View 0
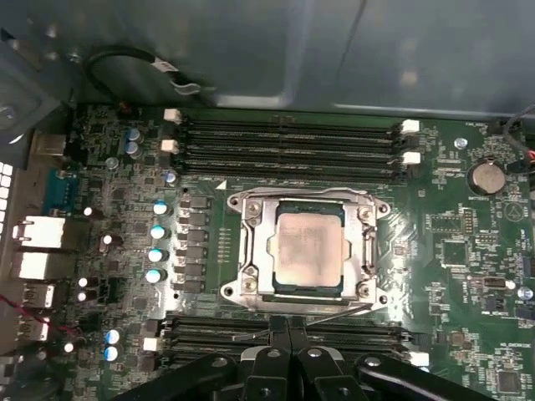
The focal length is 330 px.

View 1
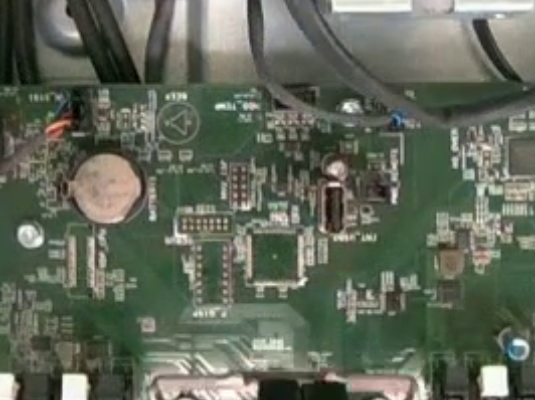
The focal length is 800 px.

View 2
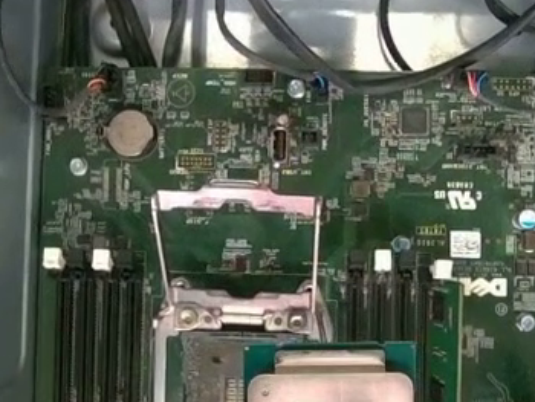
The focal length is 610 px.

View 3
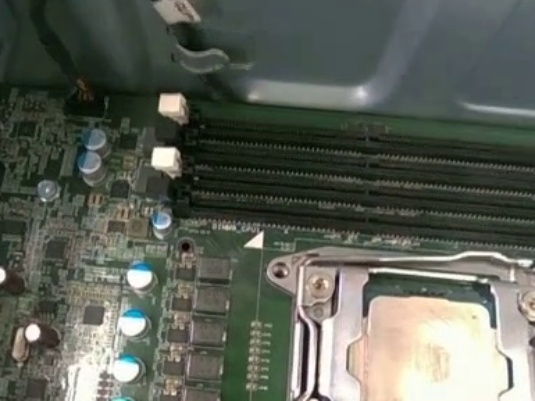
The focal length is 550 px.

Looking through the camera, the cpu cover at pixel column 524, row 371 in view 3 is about seven inches away.
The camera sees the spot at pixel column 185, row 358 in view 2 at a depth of ten inches.
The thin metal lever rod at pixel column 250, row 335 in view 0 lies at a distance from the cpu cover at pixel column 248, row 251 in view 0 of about two inches.
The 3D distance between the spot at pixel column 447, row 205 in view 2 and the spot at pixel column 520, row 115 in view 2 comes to two inches.
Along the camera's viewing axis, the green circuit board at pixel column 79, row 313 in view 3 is seven inches out.
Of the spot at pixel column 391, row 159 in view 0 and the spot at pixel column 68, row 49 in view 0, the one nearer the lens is the spot at pixel column 68, row 49 in view 0.
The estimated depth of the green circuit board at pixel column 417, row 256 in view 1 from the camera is nine inches.
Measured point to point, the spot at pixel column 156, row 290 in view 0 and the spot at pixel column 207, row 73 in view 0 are five inches apart.
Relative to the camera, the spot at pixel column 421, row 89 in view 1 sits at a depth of nine inches.
